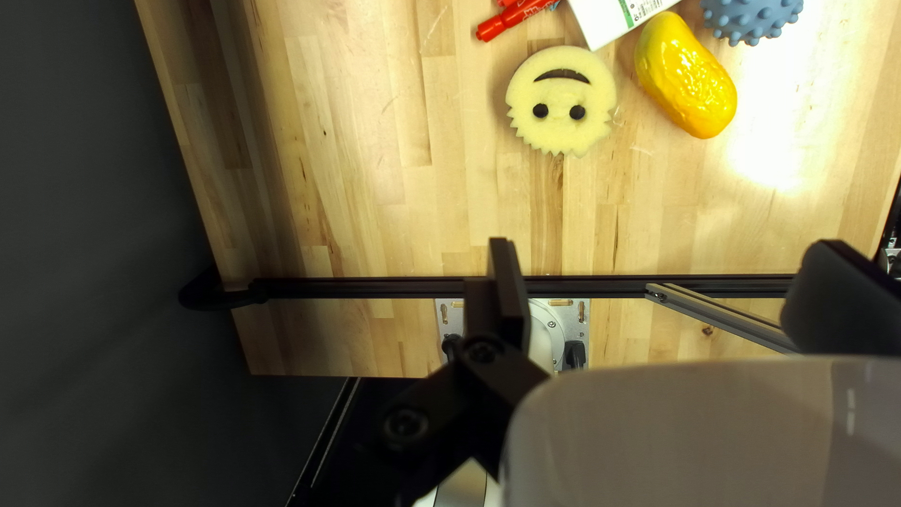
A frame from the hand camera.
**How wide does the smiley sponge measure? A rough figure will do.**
10 centimeters

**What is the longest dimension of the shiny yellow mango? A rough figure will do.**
11 centimeters

